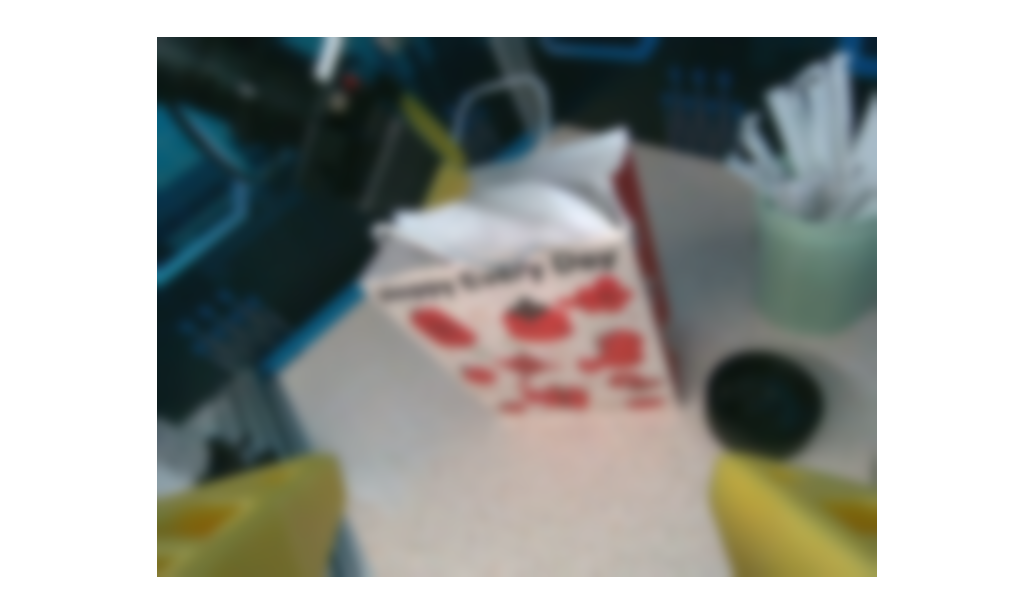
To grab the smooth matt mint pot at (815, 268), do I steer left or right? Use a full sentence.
To center on the smooth matt mint pot at (815, 268), the arm must translate right.
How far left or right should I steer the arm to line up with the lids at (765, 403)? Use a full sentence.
The left-right offset of the lids at (765, 403) with respect to the end effector is 21.6 cm right.
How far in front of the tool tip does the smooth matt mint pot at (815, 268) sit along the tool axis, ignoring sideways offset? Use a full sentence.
Counting only the direction the gripper points, the smooth matt mint pot at (815, 268) is ahead of the jaw tips by 28.7 cm.
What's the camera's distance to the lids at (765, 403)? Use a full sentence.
The lids at (765, 403) appear at a camera distance of 38.8 cm.
